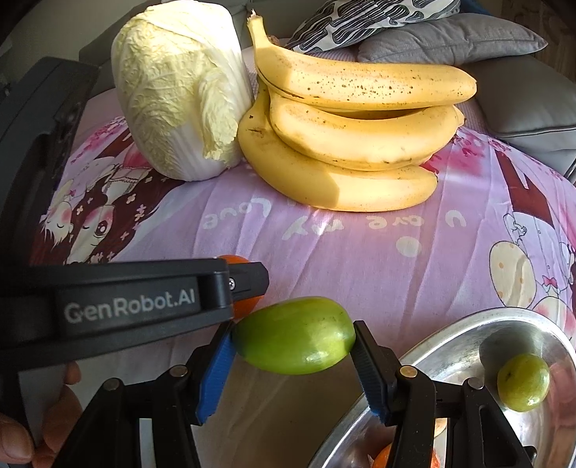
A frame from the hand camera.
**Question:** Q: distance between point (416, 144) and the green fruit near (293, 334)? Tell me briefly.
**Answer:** I get 148 millimetres.

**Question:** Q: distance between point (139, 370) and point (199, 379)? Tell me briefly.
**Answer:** I get 106 millimetres.

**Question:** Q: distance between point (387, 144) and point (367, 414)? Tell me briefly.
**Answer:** I get 159 millimetres.

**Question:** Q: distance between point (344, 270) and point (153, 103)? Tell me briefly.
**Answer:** I get 170 millimetres.

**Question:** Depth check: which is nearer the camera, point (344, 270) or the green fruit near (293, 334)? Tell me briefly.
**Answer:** The green fruit near (293, 334), it seems.

